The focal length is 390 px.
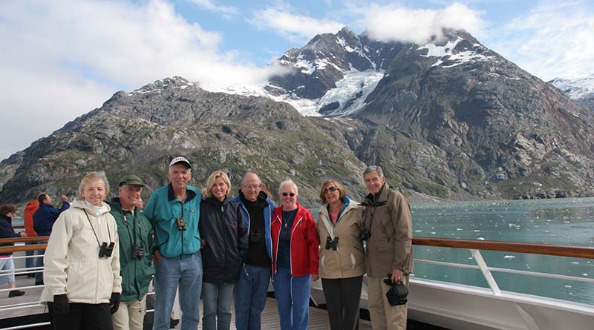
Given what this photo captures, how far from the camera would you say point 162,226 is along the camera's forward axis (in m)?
4.17

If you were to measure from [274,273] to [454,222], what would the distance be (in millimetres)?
68526

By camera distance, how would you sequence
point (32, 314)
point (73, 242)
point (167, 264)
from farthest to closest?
1. point (32, 314)
2. point (167, 264)
3. point (73, 242)

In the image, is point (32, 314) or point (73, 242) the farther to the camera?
point (32, 314)

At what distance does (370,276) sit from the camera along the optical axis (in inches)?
176

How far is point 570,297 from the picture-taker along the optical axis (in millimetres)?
20203

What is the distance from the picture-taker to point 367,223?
4.52 meters

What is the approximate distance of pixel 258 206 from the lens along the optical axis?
459cm

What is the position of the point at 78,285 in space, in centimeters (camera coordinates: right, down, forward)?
(-186, 103, 335)

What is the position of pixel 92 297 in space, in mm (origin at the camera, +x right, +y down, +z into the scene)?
(-1766, 1147, 3396)

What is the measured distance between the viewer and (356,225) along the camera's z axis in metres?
4.55

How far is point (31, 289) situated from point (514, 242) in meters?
9.28

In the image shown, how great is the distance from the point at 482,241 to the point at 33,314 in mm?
6454

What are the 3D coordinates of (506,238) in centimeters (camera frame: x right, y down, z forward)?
(2246, 790, 4228)

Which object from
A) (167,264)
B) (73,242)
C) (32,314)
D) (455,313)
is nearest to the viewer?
(73,242)

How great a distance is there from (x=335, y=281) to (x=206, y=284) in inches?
56.7

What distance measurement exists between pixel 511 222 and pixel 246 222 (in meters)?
65.5

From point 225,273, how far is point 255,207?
81 cm

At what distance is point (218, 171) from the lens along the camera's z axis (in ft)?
15.2

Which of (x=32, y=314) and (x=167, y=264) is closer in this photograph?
(x=167, y=264)

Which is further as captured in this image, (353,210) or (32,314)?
(32,314)

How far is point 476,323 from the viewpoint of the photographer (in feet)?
15.3

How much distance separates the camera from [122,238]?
385cm
